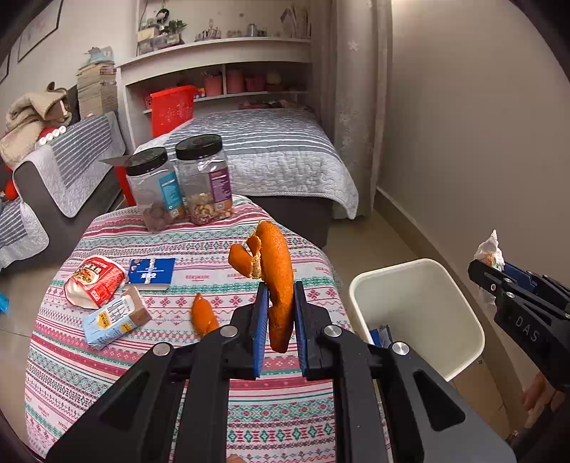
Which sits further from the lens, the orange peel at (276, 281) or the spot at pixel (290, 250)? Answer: the spot at pixel (290, 250)
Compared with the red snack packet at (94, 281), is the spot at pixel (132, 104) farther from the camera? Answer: yes
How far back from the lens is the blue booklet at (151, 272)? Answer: approx. 31.5 cm
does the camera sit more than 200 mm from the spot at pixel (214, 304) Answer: yes
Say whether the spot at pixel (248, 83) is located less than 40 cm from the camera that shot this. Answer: no
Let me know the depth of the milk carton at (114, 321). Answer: approx. 22.9 cm
